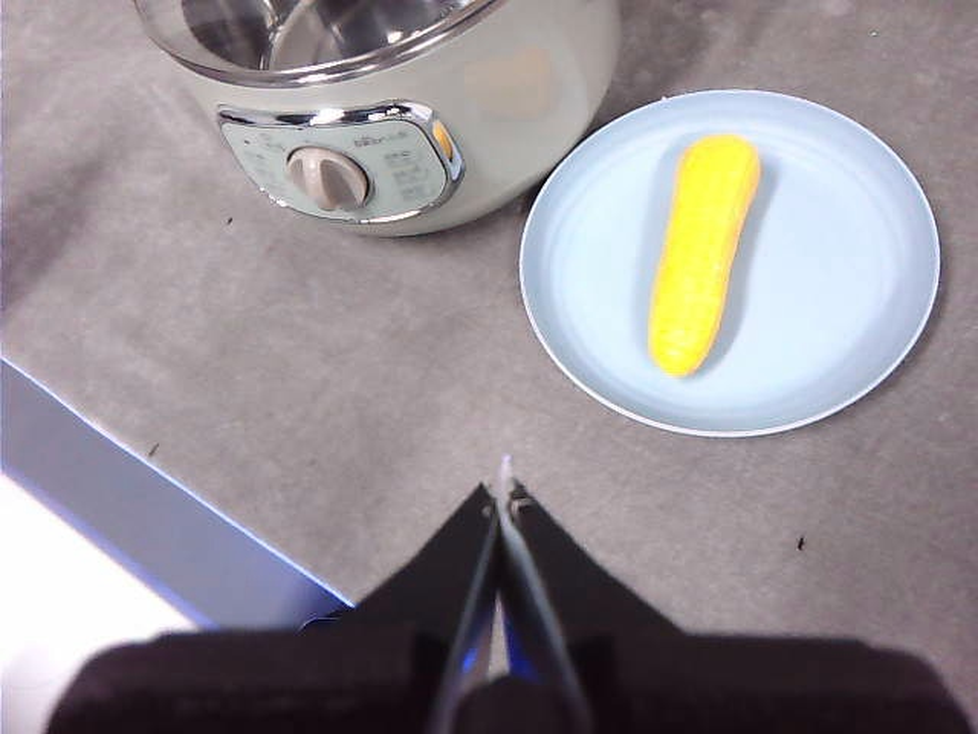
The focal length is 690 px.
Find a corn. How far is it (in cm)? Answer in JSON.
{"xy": [702, 253], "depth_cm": 33.3}
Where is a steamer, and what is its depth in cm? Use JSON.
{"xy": [505, 107], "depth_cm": 33.8}
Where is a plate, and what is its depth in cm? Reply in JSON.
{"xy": [848, 260], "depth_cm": 35.3}
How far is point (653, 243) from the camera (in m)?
0.38
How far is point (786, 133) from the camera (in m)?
0.38
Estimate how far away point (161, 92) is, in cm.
52.9
